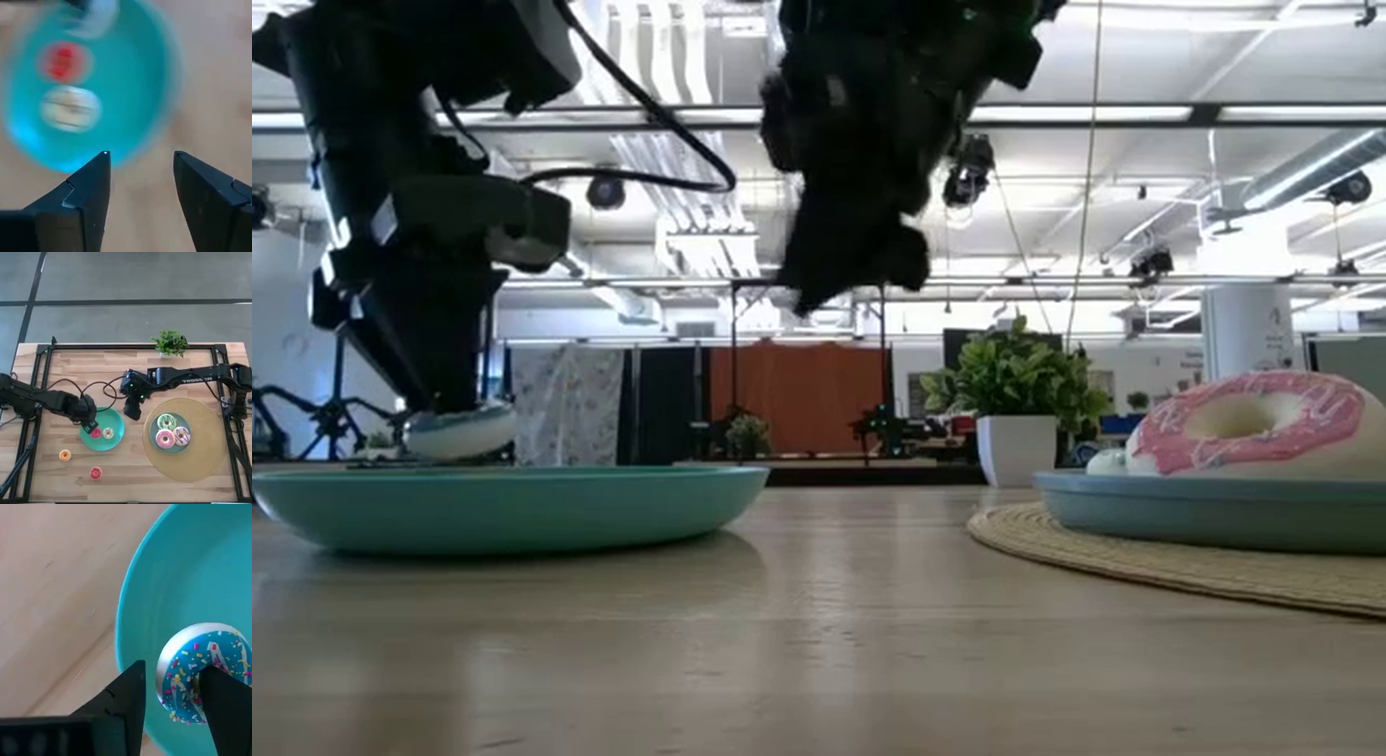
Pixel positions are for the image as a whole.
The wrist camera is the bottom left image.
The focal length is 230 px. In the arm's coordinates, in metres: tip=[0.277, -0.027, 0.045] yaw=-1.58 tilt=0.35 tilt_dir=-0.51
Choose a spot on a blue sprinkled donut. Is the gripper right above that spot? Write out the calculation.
Blue sprinkled donut: pixel (209, 647)
Going straight down, the gripper lands at: (176, 671)
Error right in the picture ≈ 0.013 m
Error up in the picture ≈ 0.013 m
Picture right, in the arm's axes = (cos(yaw), sin(yaw)) = (cos(-1.58), sin(-1.58)) = (-0.009, -1.000)
Picture up, in the arm's axes = (-sin(yaw), cos(yaw)) = (1.000, -0.009)
Move = error right × picture right + error up × picture up = 0.013 × (-0.009, -1.000) + 0.013 × (1.000, -0.009) = (0.013, -0.013) m
New position = tip + move = (0.277, -0.027) + (0.013, -0.013) = (0.290, -0.040) m
Length of the move = √(0.013² + (-0.013)²) = 0.018 m
Lined up (within 0.02 m)? 0.018 < 0.02, so yes
